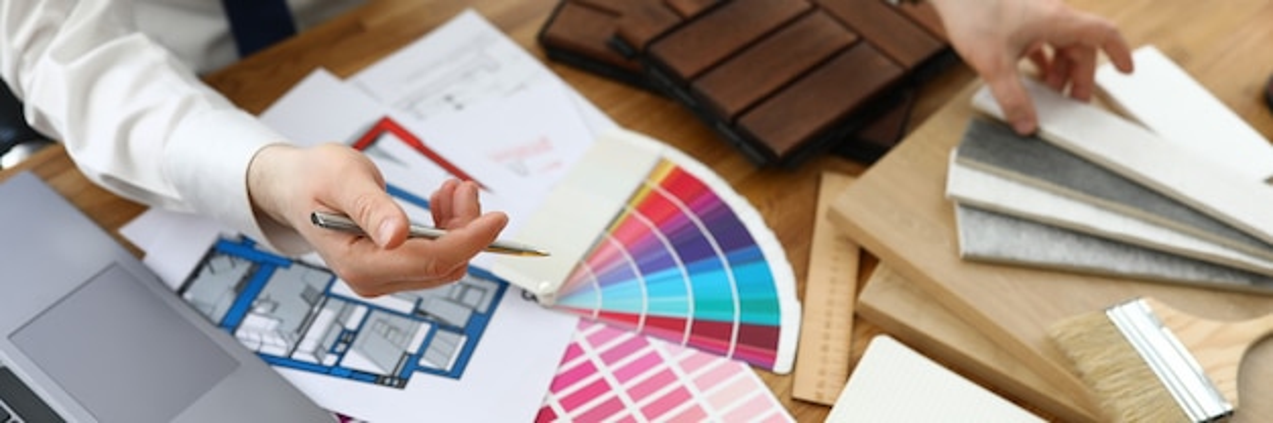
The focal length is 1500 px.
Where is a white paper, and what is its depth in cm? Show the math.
Pixel: (462, 72)
Endpoints: (352, 76), (609, 116)
Span in the image = √((609 − 352)² + (116 − 76)²) = 260 px
Real span ≈ 19.9 cm
Depth = focal length × real span / span in the image = 1500 × 19.9 / 260 = 114.8 cm
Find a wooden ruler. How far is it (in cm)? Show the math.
Pixel: (826, 306)
Endpoints: (820, 403), (836, 173)
Span in the image = √((836 − 820)² + (403 − 173)²) = 231 px
Real span ≈ 15.7 cm
Depth = focal length × real span / span in the image = 1500 × 15.7 / 231 = 101.9 cm
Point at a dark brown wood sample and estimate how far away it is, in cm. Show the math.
Pixel: (771, 64)
Endpoints: (704, 100), (842, 27)
Span in the image = √((842 − 704)² + (100 − 27)²) = 156 px
Real span ≈ 11.4 cm
Depth = focal length × real span / span in the image = 1500 × 11.4 / 156 = 109.6 cm
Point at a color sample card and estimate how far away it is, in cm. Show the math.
Pixel: (665, 253)
Endpoints: (552, 196), (796, 322)
Span in the image = √((796 − 552)² + (322 − 196)²) = 275 px
Real span ≈ 19.1 cm
Depth = focal length × real span / span in the image = 1500 × 19.1 / 275 = 104.2 cm
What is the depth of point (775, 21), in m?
1.125
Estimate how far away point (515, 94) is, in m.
1.141
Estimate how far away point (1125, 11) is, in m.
1.243
